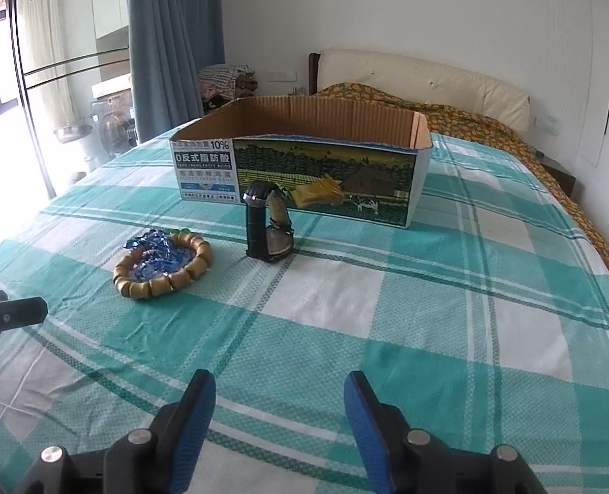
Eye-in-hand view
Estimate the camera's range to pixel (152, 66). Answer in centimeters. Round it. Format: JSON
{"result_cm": 148}
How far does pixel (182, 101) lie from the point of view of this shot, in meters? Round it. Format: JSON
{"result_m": 1.74}
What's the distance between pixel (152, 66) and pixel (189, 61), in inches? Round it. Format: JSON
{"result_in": 12}
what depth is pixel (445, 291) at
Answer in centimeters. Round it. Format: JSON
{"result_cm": 24}
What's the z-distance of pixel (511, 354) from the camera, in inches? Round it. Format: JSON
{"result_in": 7}
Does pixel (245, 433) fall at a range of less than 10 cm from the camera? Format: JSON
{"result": false}
